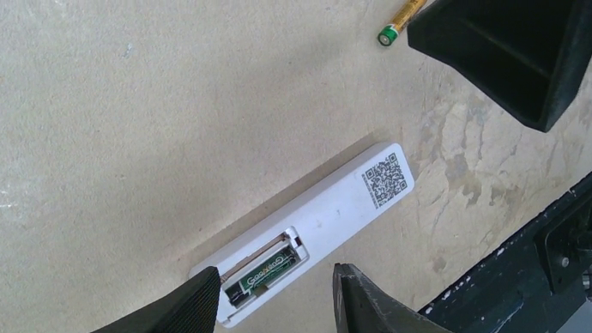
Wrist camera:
Determine the left-right offset of the white remote control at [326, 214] from the fingertips. Measure in m.
0.023 right
How far forward of the tool tip is the white remote control, along the tool axis? Measure in m.
0.060
How far forward until the jaws are level with the dark battery? Measure in m.
0.029
Compared with the jaws, is the dark battery on the left or the right?
left
